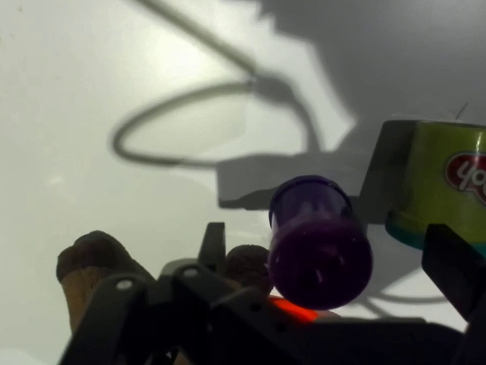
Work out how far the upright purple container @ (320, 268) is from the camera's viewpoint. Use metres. 0.164 m.
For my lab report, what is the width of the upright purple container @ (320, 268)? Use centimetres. 4.3 cm.
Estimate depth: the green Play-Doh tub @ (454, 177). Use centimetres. 16.2 cm.
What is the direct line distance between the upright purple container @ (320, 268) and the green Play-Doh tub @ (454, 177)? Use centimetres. 7.1 cm.
